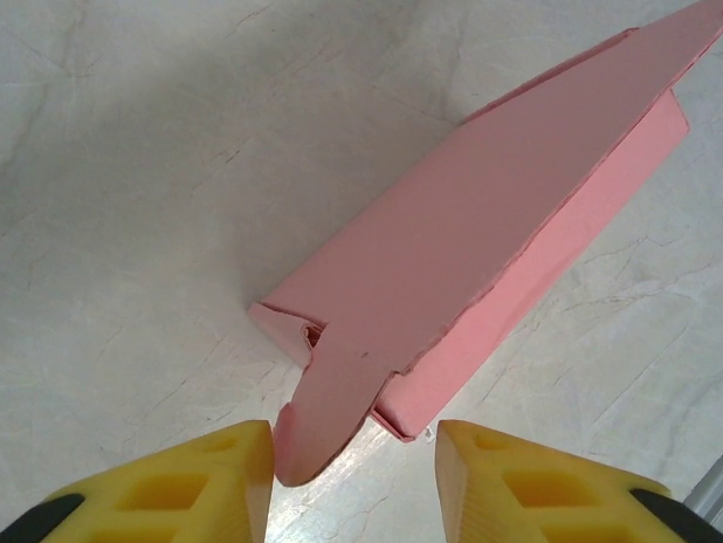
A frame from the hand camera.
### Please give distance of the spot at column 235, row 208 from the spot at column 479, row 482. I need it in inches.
Roughly 6.6 in.

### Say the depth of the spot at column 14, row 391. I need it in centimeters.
The spot at column 14, row 391 sits about 17.4 cm away.

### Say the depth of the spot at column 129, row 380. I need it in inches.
The camera is 7.4 in from the spot at column 129, row 380.

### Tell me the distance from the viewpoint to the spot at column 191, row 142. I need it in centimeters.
Roughly 20.0 cm from the viewpoint.

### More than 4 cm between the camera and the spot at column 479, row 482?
yes

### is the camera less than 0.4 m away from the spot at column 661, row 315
yes

